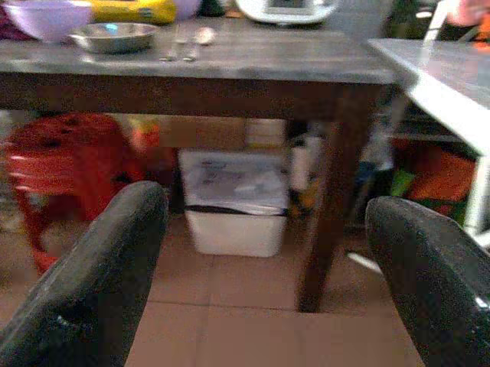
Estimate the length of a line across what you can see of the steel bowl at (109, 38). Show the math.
Actual span ≈ 13.2 cm
Edges: (72, 38), (153, 38)
Span in the image = 153 - 72 = 81 px
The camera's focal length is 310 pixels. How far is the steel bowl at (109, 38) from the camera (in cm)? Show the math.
Depth = focal length * actual span / span in the image = 310 * 13.2 / 81 = 50.5 cm
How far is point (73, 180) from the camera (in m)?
0.81
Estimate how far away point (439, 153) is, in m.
0.93
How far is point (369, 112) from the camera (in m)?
0.53
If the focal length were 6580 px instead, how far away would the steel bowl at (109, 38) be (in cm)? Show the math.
Depth = focal length * actual span / span in the image = 6580 * 13.2 / 81 = 1072.3 cm
